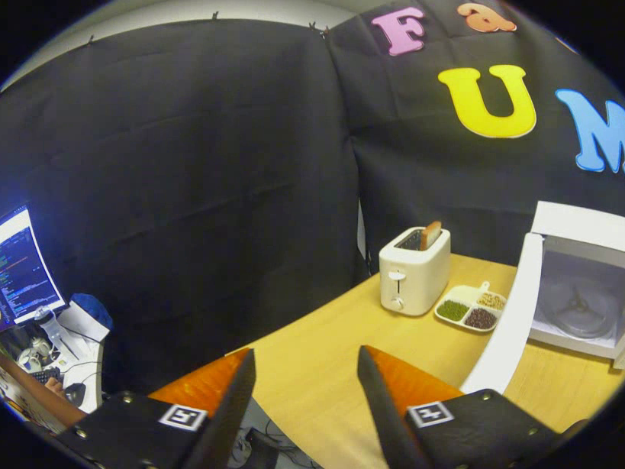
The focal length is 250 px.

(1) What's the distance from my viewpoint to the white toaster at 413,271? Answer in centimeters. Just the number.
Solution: 46.0
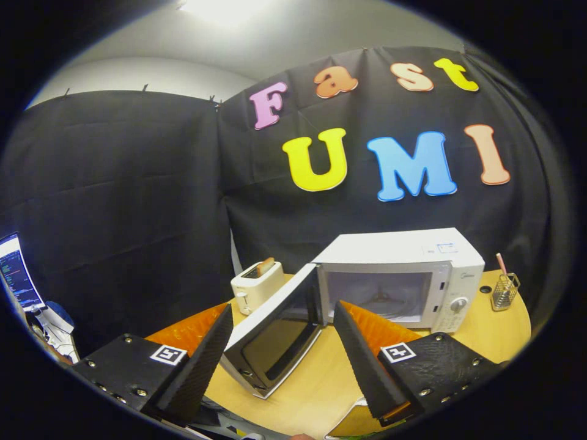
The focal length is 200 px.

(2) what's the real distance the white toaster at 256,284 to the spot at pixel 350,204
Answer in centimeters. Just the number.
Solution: 52.6
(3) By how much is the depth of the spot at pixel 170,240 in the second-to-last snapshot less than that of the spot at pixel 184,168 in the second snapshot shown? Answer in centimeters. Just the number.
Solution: 24.4
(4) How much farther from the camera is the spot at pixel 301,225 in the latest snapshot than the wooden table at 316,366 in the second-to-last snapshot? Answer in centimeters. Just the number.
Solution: 54.9
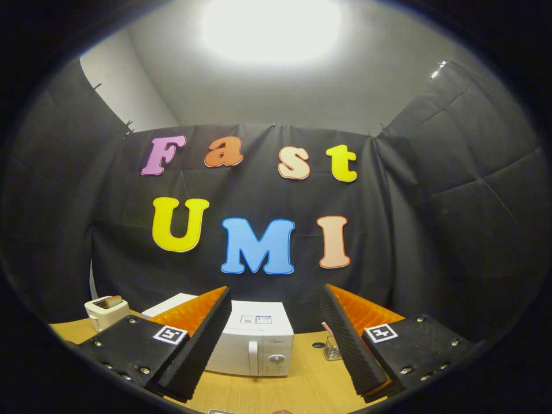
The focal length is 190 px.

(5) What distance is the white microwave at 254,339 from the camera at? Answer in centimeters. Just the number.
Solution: 32.2
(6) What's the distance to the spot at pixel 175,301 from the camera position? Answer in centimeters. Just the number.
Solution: 48.9
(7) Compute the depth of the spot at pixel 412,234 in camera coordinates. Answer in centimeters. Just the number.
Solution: 64.3
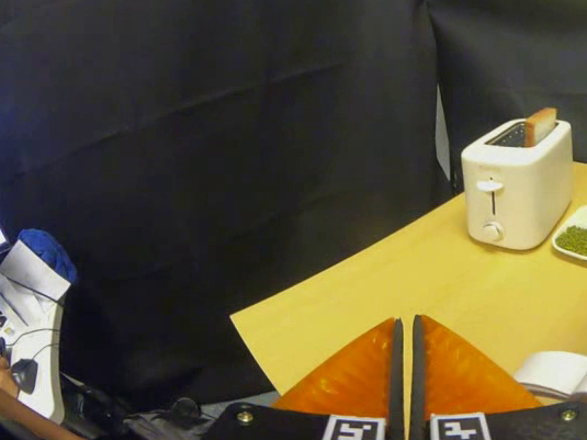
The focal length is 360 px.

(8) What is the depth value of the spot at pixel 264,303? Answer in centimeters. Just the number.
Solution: 51.7
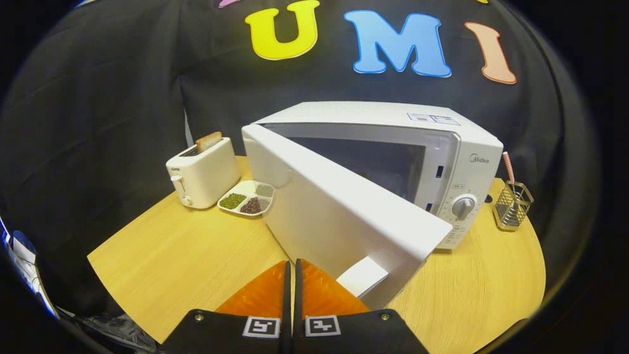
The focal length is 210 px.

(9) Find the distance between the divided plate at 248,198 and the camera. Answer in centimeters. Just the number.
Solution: 53.5
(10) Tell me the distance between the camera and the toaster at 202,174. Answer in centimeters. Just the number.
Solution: 47.7
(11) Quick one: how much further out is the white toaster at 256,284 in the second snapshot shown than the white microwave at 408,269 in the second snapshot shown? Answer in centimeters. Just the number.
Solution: 23.3
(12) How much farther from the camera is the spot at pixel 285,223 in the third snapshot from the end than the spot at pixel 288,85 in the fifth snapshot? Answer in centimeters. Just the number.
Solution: 17.8
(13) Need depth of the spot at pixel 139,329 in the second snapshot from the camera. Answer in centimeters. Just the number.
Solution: 60.3
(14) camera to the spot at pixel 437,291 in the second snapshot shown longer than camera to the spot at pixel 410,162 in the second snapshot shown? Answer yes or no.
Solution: no
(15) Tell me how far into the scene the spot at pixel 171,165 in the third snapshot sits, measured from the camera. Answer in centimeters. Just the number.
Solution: 97.4
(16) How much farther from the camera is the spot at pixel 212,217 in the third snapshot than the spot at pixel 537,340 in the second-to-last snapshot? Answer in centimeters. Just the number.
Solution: 58.4
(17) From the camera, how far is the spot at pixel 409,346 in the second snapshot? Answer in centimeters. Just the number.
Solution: 6.3
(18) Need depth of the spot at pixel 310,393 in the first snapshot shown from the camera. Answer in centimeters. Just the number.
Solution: 33.6
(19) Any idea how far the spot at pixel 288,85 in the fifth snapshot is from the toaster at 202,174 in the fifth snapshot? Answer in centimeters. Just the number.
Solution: 47.7
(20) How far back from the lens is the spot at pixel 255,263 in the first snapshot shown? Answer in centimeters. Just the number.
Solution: 84.0
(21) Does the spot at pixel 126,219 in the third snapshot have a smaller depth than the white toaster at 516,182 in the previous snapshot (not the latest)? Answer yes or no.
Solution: no
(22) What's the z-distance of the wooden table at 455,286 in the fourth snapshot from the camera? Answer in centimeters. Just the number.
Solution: 41.7
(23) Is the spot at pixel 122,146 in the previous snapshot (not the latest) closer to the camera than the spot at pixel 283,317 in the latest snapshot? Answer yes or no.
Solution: no
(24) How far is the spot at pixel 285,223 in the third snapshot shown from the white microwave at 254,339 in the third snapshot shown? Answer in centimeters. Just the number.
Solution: 61.4
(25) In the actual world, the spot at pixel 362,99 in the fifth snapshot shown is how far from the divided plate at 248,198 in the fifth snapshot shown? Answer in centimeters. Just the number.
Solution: 51.0
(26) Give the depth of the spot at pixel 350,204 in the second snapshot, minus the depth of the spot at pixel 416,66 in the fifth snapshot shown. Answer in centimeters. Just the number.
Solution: 30.8
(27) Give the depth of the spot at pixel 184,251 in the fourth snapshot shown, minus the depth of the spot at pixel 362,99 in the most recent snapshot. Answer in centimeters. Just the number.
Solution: 18.4
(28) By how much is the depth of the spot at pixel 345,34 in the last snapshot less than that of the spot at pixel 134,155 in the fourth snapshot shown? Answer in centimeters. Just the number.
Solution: 17.7
